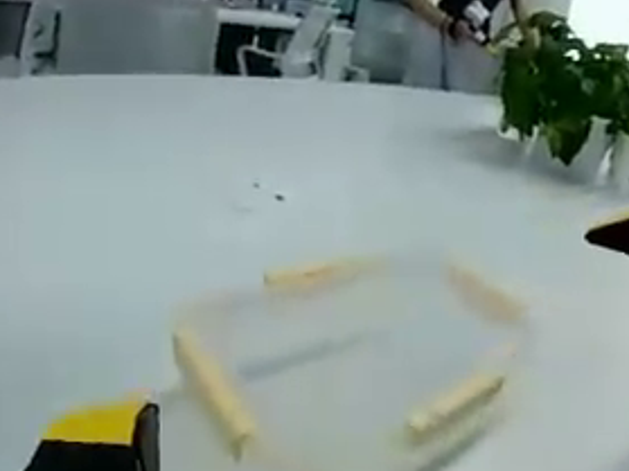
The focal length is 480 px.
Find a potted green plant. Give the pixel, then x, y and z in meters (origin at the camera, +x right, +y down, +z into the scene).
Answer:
(580, 77), at (0.427, -0.257, 0.661)

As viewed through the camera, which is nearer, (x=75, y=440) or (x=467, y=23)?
(x=75, y=440)

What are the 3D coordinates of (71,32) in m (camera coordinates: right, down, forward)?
(-0.660, -0.483, 1.041)

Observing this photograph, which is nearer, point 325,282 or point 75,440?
point 75,440

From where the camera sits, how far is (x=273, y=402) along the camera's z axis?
10.57 inches

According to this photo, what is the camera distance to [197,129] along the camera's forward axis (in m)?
0.68

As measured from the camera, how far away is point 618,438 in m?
0.25

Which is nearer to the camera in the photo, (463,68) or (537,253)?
(537,253)

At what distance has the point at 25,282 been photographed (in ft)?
1.03

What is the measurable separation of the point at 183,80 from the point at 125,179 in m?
0.53

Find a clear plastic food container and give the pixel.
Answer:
[337, 357]

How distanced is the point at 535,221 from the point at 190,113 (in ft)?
1.77

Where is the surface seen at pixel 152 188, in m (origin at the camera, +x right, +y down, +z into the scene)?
(-0.174, -0.045, 0.485)

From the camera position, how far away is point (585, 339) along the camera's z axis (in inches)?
13.80

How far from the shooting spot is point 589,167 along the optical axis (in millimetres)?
756

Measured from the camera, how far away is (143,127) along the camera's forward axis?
2.107ft

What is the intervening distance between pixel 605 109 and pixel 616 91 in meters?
0.04

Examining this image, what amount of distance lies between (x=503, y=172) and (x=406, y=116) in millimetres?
307

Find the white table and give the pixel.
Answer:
(14, 226)

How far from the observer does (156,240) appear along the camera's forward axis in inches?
15.78
